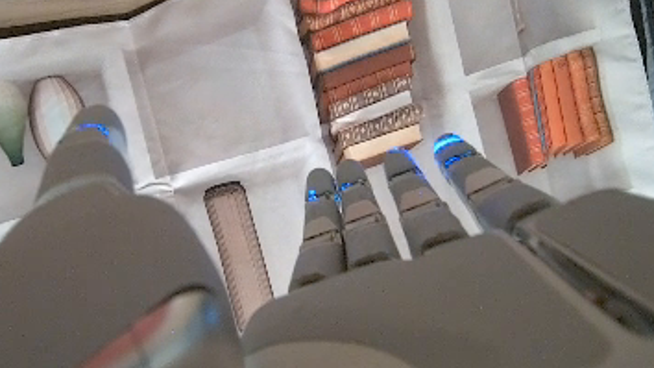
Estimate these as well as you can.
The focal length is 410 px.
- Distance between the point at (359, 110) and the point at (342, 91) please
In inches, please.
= 1.1
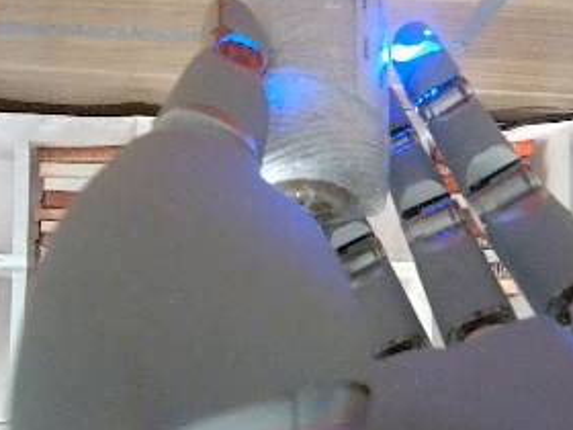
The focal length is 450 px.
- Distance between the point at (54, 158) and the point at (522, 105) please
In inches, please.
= 24.0
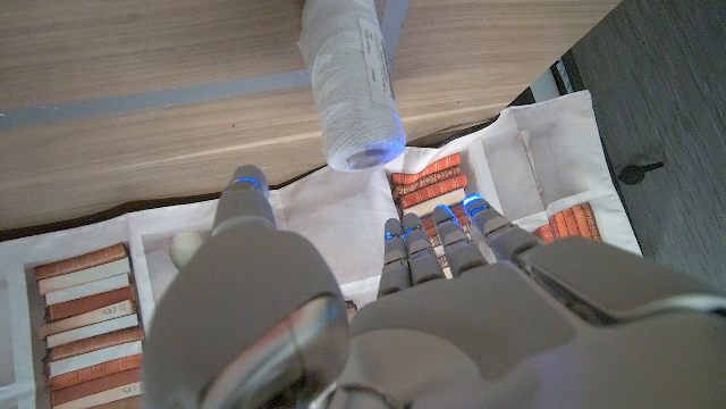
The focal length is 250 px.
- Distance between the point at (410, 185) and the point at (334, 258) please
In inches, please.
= 6.7
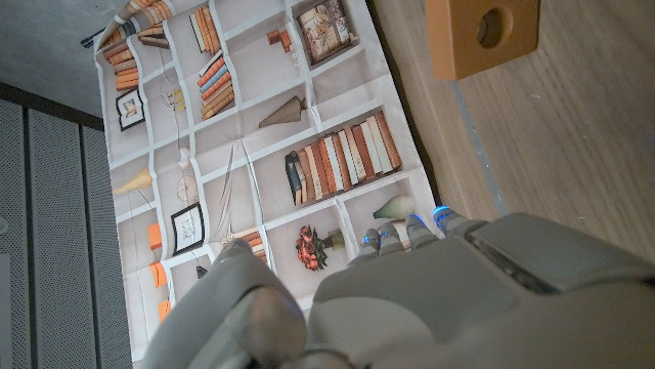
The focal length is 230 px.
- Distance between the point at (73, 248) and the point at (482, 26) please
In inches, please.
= 63.4
